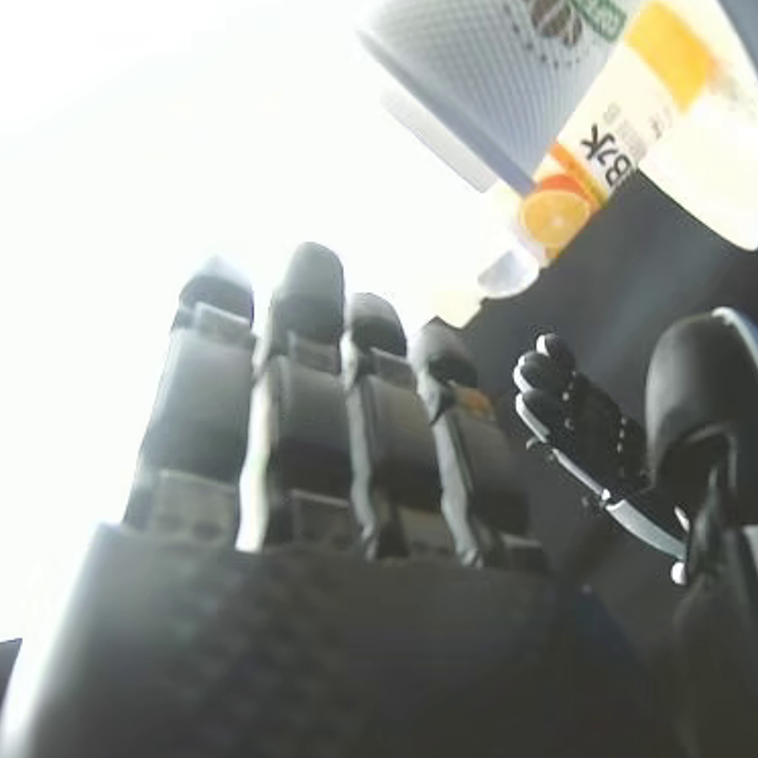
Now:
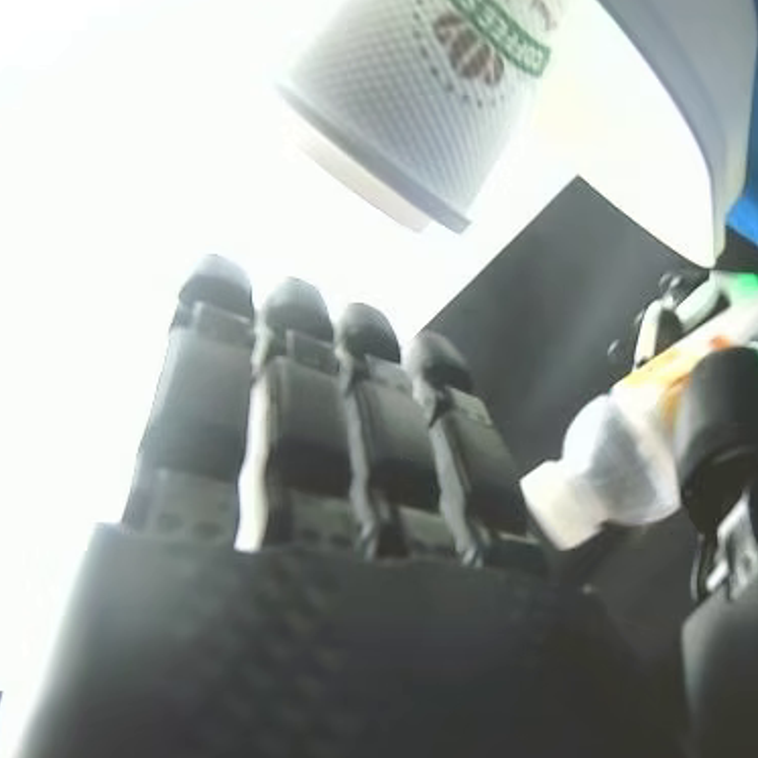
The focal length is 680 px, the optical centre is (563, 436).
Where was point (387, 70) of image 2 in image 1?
[469, 24]
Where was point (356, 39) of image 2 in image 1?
out of view
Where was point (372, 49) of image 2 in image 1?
[456, 3]
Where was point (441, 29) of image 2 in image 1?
out of view
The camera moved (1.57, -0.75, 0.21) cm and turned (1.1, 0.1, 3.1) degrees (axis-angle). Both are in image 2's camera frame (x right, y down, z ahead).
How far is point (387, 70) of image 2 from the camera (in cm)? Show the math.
Same point in image 1: (469, 24)
Lens distortion: small
Corrected for the turn = (469, 24) rotated by (-1.1, -0.1, -3.1) degrees = (447, 47)
Shift in x = 447 - 387 = 60 px
Pixels from centre = 447 - 563 = -116 px
Depth = (focal length × move right - pixels from centre × move ahead) / shift = (680 × 1.57 - (-116) × 0.21) / 60 = (1067.6 - (-24.36)) / 60 = 1091.96 / 60 = 18.2 cm
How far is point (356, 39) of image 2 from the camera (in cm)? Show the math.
Same point in image 1: out of view, so can't triangulate
Depth ≈ 17.8 cm
